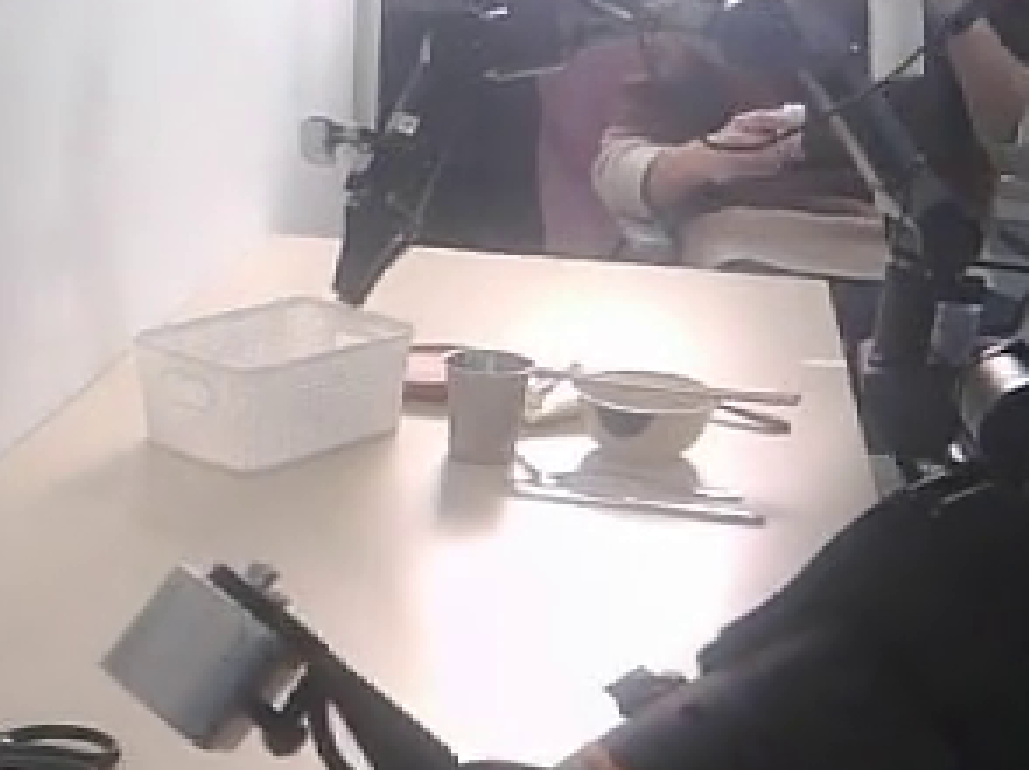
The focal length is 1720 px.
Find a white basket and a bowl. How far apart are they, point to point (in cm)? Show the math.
White basket: at (264, 386), depth: about 124.1 cm
Bowl: at (645, 418), depth: about 129.5 cm
Gap in the image plane: about 28.4 cm
Depth gap = 129.5 - 124.1 = 5.4 cm
Total distance = sqrt(gap in the image plane^2 + depth gap^2) = sqrt(28.4^2 + 5.4^2) = 28.9 cm
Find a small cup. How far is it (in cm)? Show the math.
Location: (491, 383)
Edges: (490, 351), (490, 463)
Size in pixels = 463 - 351 = 112 px
True size: about 8.4 cm
Depth = focal length * true size / size in pixels = 1720 * 8.4 / 112 = 129.0 cm
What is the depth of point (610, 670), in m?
0.999
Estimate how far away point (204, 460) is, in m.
1.275
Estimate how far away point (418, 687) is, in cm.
96.6
